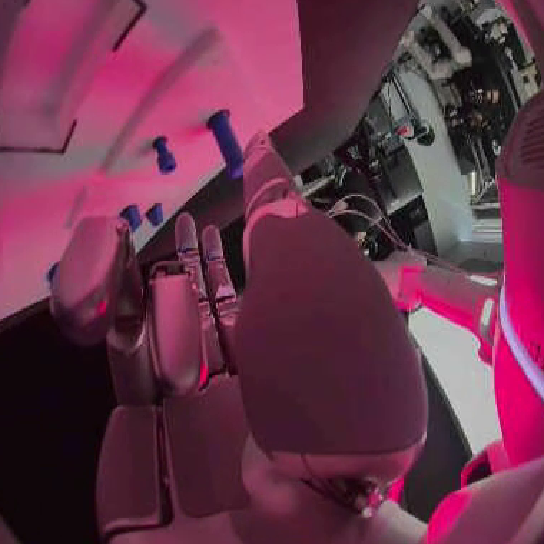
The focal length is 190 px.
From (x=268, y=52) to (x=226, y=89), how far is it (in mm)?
38

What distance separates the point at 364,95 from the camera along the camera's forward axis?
0.268 m

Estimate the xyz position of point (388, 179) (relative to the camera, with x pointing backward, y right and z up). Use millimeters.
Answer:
(-1178, 840, 516)

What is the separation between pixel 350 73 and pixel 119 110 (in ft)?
0.830

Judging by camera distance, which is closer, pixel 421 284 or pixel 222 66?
pixel 222 66

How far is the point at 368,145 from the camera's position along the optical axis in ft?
1.703

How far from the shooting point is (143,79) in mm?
67

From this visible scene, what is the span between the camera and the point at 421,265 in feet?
1.400

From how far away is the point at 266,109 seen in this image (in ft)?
0.563

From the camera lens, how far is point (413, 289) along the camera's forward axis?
0.429 meters

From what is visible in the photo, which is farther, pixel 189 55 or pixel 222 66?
pixel 222 66

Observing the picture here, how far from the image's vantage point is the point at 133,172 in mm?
122

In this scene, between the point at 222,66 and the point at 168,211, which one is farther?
the point at 168,211

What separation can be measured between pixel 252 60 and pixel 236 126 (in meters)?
0.067

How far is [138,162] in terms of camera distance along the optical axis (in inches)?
4.55

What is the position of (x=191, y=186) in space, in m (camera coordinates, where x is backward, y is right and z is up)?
(-0.226, -0.104, 0.088)

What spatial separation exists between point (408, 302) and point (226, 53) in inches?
21.91
